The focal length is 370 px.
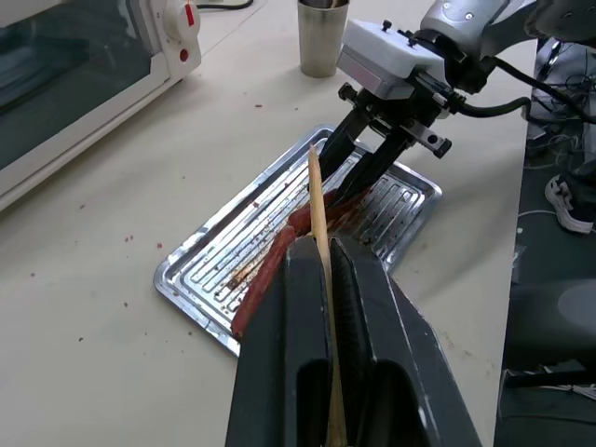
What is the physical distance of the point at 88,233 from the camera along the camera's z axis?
320 mm

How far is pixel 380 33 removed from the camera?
226 mm

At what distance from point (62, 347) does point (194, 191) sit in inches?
6.52

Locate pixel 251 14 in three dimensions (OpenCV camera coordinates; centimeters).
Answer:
(-7.5, -34.7, 59.2)

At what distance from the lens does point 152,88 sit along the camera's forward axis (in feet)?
1.335

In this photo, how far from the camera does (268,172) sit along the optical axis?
35.5 centimetres

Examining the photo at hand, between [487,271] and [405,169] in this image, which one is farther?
[405,169]

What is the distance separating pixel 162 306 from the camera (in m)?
0.273

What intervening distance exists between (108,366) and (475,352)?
24.7 centimetres

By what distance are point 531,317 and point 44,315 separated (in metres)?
0.503

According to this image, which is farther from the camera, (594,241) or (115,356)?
(594,241)

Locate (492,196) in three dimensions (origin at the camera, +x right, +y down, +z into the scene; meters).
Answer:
(0.177, -0.028, 0.332)

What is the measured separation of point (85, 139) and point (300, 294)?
37.8cm

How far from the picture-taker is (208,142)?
394mm

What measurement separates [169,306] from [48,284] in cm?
10.5

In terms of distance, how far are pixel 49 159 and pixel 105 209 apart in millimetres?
71

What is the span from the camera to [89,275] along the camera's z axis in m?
0.293

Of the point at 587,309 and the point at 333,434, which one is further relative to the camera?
the point at 587,309

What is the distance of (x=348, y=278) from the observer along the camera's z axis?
0.074m

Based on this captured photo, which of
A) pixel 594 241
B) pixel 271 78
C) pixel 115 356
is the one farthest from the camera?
pixel 594 241

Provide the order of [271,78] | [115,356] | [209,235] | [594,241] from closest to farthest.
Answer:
[115,356]
[209,235]
[271,78]
[594,241]

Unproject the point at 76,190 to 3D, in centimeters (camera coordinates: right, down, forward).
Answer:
(-21.3, -3.5, 34.9)

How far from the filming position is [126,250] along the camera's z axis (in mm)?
308
